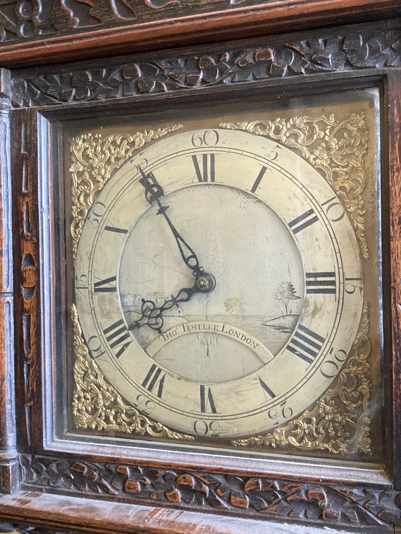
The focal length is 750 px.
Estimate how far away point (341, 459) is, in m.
0.61
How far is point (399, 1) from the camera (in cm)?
56.7
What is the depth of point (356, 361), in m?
0.61
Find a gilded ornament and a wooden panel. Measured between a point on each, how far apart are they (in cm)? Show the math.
Gilded ornament: at (327, 155), depth ≈ 61.9 cm
Wooden panel: at (27, 278), depth ≈ 67.3 cm
Difference in the image plane ≈ 27.8 cm
Depth difference = 67.3 − 61.9 = 5.4 cm
Total distance = √(difference in the image plane² + depth difference²) = √(27.8² + 5.4²) = 28.3 cm
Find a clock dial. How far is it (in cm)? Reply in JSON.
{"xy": [219, 283], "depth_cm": 64.5}
